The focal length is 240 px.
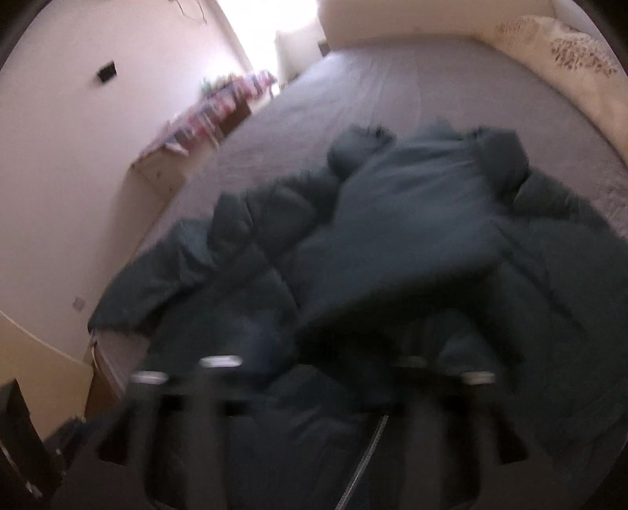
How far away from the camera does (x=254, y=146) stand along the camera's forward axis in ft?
1.539

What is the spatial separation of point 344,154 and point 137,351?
0.374 metres

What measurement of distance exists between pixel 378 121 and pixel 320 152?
0.127 meters

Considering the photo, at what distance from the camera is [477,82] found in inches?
14.62

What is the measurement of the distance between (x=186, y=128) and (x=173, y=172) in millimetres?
286

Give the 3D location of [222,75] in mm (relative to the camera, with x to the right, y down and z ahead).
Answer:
(-947, -1931, 1880)

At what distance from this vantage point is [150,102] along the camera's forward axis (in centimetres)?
130.7

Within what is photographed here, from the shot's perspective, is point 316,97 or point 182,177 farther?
point 182,177

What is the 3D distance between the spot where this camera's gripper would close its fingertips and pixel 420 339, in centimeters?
7.2

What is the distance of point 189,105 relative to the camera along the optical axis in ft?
5.477

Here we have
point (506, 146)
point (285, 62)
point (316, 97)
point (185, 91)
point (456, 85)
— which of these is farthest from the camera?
point (285, 62)

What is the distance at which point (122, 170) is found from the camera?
1264mm

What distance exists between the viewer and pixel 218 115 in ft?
4.425

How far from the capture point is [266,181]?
351 mm

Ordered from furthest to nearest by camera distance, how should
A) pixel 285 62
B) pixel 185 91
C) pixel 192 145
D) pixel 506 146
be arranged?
1. pixel 285 62
2. pixel 185 91
3. pixel 192 145
4. pixel 506 146

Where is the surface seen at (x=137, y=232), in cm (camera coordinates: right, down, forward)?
(-132.3, -19.8, 147.7)

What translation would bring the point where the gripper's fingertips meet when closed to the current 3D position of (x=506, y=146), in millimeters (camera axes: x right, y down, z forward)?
(194, -149, 35)

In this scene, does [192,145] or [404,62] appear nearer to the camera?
[404,62]

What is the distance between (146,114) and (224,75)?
41.79 inches

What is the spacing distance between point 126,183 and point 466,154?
6.381ft

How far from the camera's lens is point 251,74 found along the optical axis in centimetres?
152.9

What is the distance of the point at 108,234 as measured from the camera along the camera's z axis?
1.250 meters

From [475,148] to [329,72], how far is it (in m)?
0.840

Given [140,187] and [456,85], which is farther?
[140,187]

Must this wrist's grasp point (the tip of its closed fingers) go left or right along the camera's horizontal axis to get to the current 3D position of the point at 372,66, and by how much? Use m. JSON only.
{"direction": "right", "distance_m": 0.213}

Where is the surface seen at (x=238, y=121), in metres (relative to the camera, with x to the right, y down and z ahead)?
(-0.604, -1.120, 1.680)
